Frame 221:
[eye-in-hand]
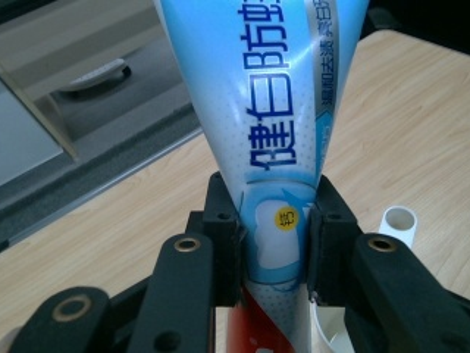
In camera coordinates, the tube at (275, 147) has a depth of 8.2 cm.
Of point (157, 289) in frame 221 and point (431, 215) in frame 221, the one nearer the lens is point (157, 289) in frame 221.
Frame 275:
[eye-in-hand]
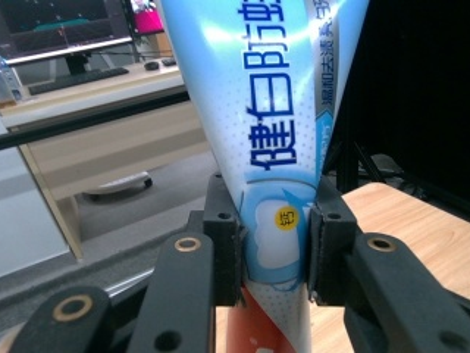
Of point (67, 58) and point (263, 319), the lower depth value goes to point (263, 319).
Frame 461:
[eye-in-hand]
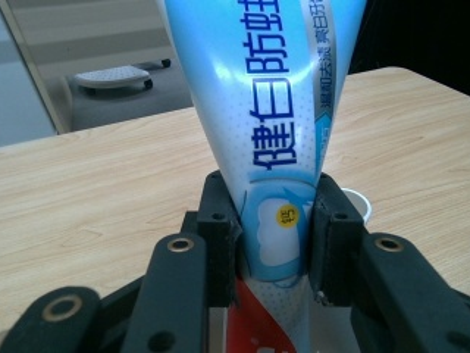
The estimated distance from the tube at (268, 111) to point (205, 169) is 24.8 cm.
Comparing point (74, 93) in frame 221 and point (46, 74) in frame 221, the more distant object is point (74, 93) in frame 221.
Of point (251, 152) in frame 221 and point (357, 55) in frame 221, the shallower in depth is point (251, 152) in frame 221.
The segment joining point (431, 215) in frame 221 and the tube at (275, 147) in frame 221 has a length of 31.6 cm.
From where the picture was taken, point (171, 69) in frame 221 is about 182.5 cm away.
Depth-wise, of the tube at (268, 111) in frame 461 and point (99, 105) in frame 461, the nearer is the tube at (268, 111) in frame 461.
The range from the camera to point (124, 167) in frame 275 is 145.3 cm.
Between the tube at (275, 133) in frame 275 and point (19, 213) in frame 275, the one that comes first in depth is the tube at (275, 133) in frame 275.
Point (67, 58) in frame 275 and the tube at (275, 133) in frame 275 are 179.4 cm apart.
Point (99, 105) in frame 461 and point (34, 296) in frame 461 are 172.3 cm apart.
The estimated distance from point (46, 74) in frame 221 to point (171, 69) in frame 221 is 72.0 cm.
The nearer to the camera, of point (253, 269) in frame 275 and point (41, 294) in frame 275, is point (253, 269) in frame 275.
